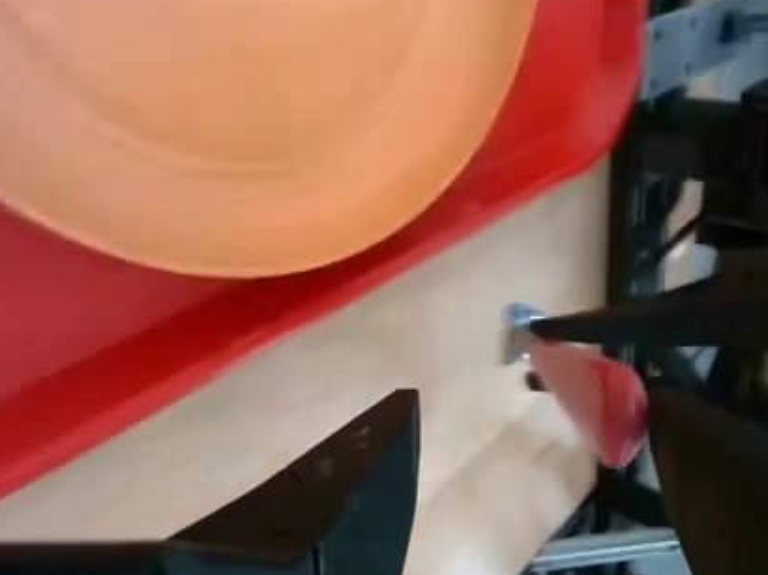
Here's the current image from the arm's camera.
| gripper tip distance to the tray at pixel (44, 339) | 16.5 centimetres |
